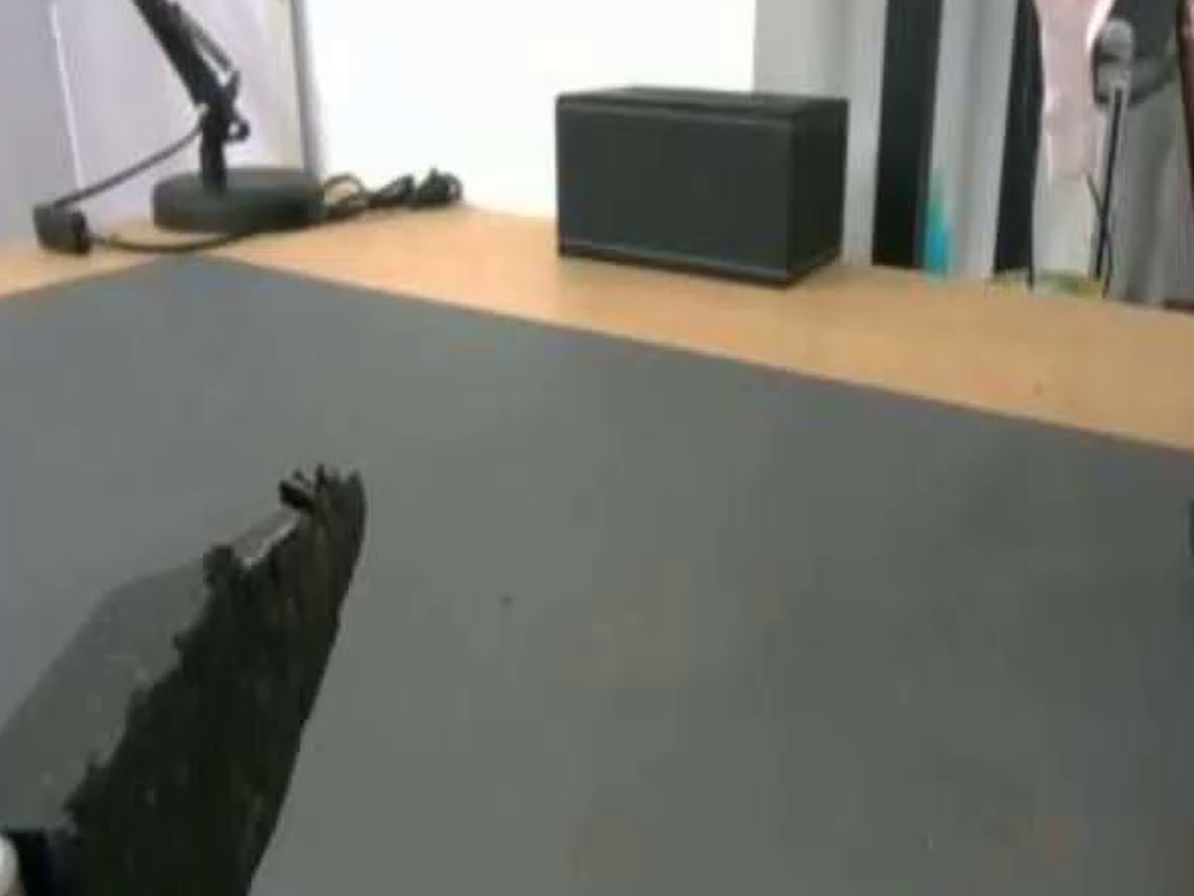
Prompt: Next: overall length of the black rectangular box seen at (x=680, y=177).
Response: 22.4 centimeters.

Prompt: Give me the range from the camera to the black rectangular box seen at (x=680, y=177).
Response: 74.4 centimeters.

